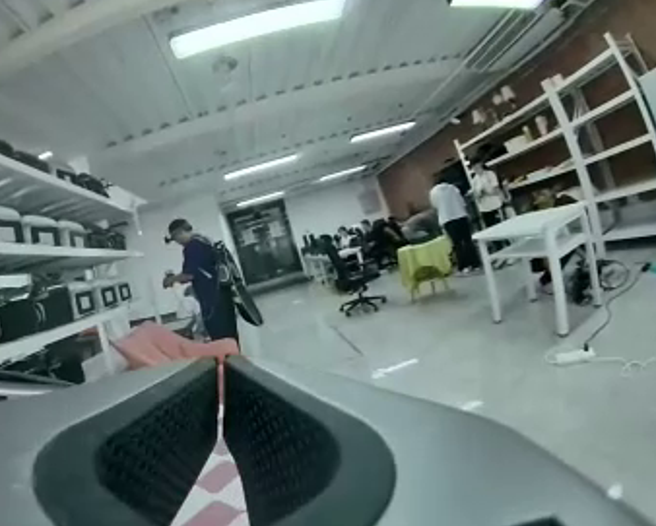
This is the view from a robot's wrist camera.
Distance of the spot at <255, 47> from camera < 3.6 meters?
yes
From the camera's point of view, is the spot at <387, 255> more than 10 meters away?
no
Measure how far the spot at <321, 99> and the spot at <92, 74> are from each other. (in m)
2.62 meters
